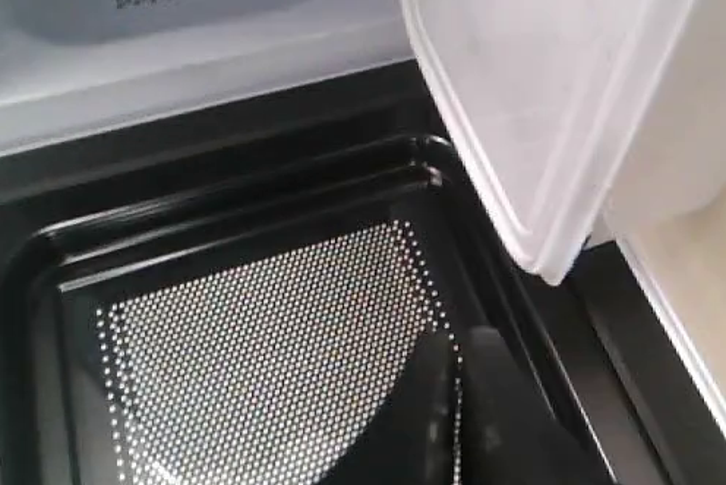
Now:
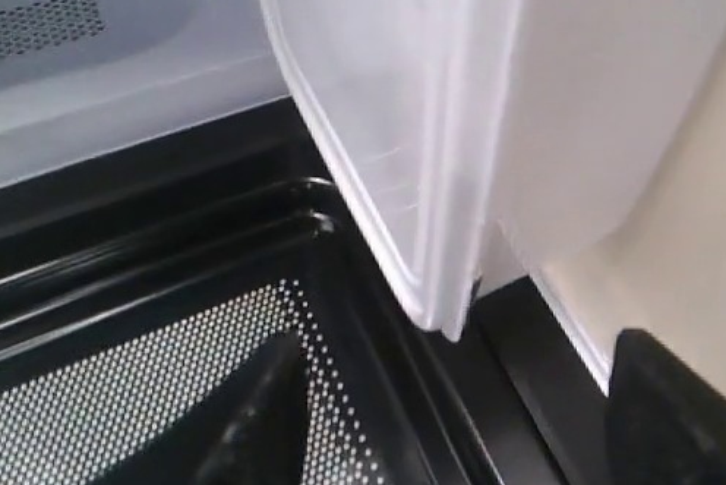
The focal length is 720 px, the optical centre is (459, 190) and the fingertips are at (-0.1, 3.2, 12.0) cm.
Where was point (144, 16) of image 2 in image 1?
out of view
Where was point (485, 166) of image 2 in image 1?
[625, 139]
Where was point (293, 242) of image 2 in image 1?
[409, 188]
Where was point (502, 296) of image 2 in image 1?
[595, 254]
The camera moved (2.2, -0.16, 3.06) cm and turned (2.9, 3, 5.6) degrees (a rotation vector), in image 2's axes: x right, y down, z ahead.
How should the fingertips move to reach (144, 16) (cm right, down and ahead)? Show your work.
In image 1: out of view, so can't triangulate
Depth ≈ 30.5 cm
Right of the camera ≈ -13.2 cm
Down from the camera ≈ -7.3 cm
From the fingertips = (right, down, depth) − fingertips = (-13.2, -7.3, 30.5) − (-0.1, 3.2, 12.0) = (-13.1, -10.5, 18.5) cm
Between the fingers? no
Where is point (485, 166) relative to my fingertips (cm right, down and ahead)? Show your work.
In image 1: (625, 139)
Lens distortion: small
Corrected for the turn = (625, 139) rotated by (-2.9, -3, -5.6) degrees = (581, 162)
Disparity in x = 581 − 485 = 96 px
Pixels from centre = 581 − 459 = 122 px
Depth = (focal length × move right − pixels from centre × move ahead) / disparity = (720 × 2.2 − 122 × 3.06) / 96 = (1584 − 373.32) / 96 = 1210.68 / 96 = 12.6 cm
Right of the camera = (x − centre x) × depth / focal length = (485 − 459) × 12.6 / 720 = 0.5 cm
Down from the camera = (y − centre y) × depth / focal length = (166 − 190) × 12.6 / 720 = -0.4 cm
From the fingertips = (right, down, depth) − fingertips = (0.5, -0.4, 12.6) − (-0.1, 3.2, 12.0) = (0.6, -3.6, 0.6) cm
Between the fingers? no
